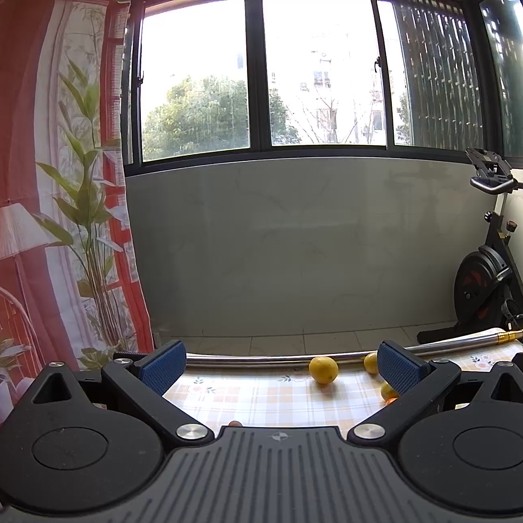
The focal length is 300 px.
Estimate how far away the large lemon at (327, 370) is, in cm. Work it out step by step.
True size ≈ 5.7 cm
Edge pixels: (309, 370), (338, 370)
Size in pixels = 338 − 309 = 29 px
Distance = focal length × true size ÷ size in pixels = 300 × 5.7 ÷ 29 = 59.0 cm
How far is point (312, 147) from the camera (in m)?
1.544
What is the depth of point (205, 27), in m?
1.334
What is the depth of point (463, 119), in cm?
152.4
